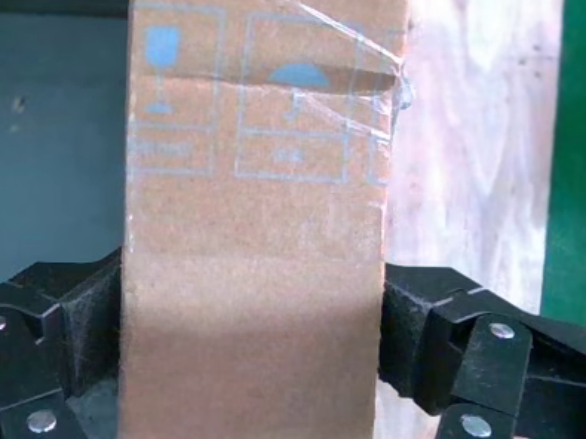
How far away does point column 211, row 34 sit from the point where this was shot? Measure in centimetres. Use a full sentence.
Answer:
The estimated depth of point column 211, row 34 from the camera is 12 cm.
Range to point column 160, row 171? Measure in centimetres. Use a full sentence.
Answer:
Seen from the camera, point column 160, row 171 lies at a depth of 12 cm.
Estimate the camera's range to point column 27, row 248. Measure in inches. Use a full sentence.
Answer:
Point column 27, row 248 has a depth from the camera of 16 in.
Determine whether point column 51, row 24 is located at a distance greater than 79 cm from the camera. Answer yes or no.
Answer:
No.
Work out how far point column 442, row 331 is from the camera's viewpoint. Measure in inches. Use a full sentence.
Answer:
The camera is separated from point column 442, row 331 by 5 in.
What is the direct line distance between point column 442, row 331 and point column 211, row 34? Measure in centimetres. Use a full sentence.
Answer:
The 3D distance between point column 442, row 331 and point column 211, row 34 comes to 7 cm.
